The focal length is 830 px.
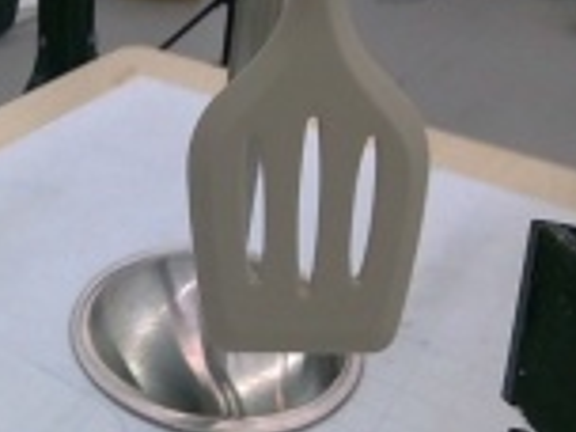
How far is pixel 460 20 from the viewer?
9.960ft

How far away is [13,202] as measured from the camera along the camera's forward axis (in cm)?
50.1

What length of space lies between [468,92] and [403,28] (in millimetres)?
539

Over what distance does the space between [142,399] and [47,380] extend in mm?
47

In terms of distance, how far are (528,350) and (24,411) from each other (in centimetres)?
30.0

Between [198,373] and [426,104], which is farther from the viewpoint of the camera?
[426,104]

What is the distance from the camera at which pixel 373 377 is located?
1.378 feet

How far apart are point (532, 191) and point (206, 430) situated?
14.41 inches

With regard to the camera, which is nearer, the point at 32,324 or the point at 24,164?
the point at 32,324

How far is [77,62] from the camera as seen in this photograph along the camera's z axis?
58.62 inches

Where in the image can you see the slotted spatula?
(305,206)

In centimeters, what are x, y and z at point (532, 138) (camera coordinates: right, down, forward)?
(59.5, -19.6, 226.0)

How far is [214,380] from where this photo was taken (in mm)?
393

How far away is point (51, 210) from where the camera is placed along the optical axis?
0.499m

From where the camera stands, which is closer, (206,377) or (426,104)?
(206,377)

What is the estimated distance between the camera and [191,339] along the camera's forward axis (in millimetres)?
416

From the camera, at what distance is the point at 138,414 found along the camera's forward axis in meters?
0.368

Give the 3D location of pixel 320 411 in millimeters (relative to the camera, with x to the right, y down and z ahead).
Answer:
(13, 89, 387)
